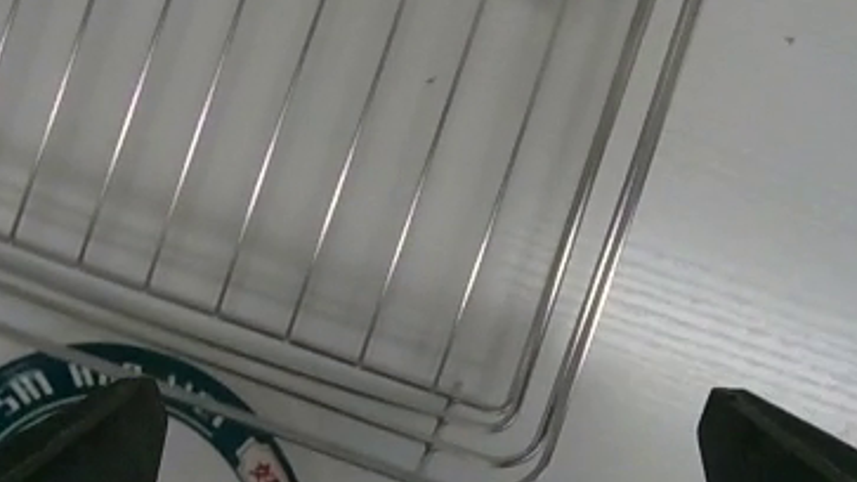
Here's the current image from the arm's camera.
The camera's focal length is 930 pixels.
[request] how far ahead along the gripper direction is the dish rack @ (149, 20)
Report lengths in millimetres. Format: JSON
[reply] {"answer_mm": 254}
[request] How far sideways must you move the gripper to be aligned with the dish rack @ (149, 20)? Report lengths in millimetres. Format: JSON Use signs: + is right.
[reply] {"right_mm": -117}
